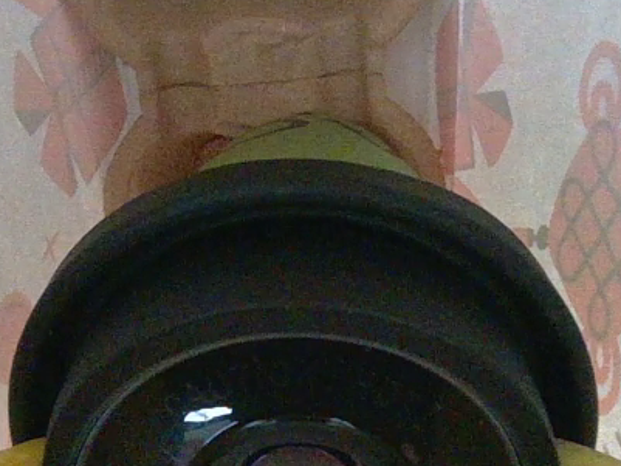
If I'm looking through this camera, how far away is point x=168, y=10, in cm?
16.7 cm from the camera.
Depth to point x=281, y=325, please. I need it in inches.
2.6 in.
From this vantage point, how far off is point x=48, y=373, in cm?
About 8.5 cm.
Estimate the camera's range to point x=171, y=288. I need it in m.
Its depth is about 0.072 m.
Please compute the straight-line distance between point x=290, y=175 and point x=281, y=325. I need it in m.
About 0.021 m.
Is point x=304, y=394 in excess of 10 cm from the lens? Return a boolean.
False
